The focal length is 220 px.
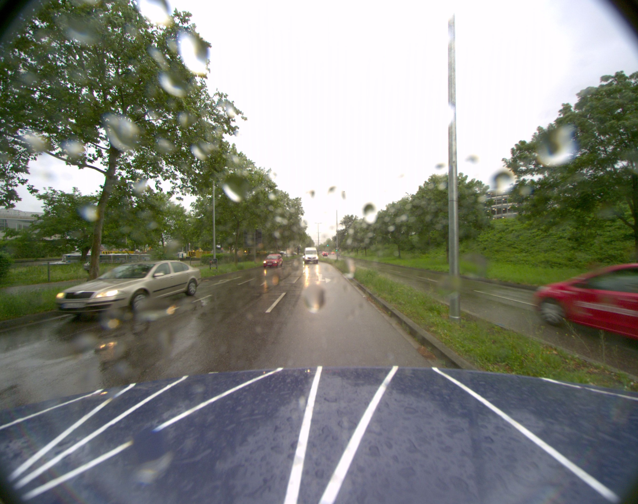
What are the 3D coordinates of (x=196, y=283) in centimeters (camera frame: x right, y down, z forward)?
(-507, 118, 918)

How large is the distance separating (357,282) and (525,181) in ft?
34.6

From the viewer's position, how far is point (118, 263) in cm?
2364

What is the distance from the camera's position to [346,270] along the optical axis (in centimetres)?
1608

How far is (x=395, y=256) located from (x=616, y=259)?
34114 mm

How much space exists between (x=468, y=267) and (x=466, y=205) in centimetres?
681

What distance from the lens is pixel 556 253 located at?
18.1m

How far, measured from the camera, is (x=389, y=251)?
57.1 metres

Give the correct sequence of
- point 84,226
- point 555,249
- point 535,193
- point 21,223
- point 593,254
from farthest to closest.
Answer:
1. point 21,223
2. point 84,226
3. point 555,249
4. point 593,254
5. point 535,193

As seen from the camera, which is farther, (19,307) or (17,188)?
(17,188)

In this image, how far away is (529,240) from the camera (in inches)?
878

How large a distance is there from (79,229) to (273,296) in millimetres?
26635

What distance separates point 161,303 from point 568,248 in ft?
86.8

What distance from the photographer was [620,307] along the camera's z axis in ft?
12.2

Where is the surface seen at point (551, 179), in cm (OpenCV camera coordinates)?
(964, -313, 932)

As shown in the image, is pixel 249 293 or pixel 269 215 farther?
pixel 269 215

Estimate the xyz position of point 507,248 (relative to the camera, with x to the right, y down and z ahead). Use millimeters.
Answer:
(19588, -635, 23474)

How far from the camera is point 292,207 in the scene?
1898 inches

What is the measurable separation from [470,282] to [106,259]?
38987 mm

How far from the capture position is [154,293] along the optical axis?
22.5ft

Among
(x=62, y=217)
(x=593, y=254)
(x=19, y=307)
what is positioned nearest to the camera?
(x=19, y=307)

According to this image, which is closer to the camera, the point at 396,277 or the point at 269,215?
the point at 396,277

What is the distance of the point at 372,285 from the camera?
8990mm
